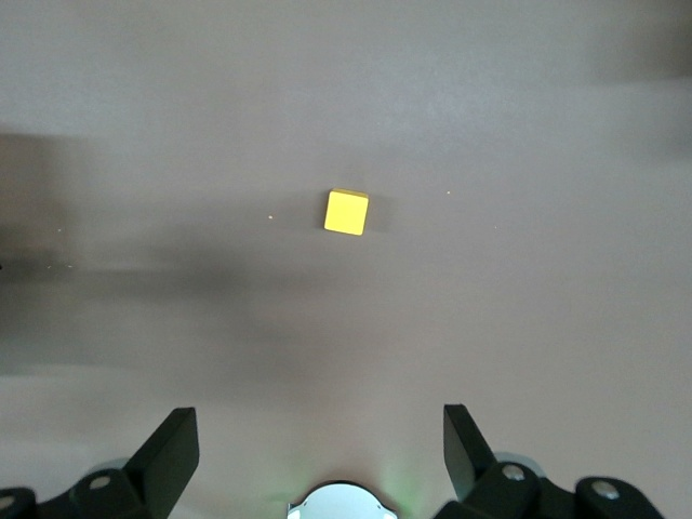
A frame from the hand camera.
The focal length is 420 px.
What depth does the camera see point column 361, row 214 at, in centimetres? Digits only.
52.9
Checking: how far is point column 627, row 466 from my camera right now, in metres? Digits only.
0.671
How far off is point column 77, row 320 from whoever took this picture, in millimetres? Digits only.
645
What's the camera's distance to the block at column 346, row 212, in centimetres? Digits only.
53.0
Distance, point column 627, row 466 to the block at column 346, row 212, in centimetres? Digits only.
61.7
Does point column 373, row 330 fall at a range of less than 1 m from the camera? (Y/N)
Y
